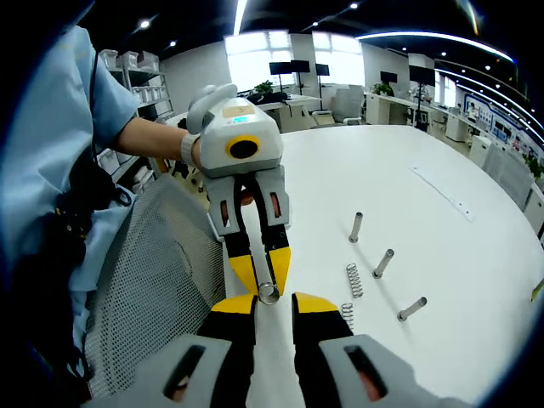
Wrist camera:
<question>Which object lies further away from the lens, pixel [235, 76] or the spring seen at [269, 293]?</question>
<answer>It's pixel [235, 76].</answer>
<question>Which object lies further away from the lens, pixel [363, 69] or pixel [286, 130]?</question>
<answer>It's pixel [363, 69].</answer>
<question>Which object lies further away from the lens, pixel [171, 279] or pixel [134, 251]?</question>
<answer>It's pixel [171, 279].</answer>
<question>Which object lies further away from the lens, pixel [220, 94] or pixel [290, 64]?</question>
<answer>It's pixel [290, 64].</answer>
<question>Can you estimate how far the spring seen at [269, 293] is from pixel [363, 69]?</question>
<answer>Roughly 5.99 metres.</answer>
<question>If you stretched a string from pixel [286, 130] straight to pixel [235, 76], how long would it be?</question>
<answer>Roughly 2.39 metres in a straight line.</answer>
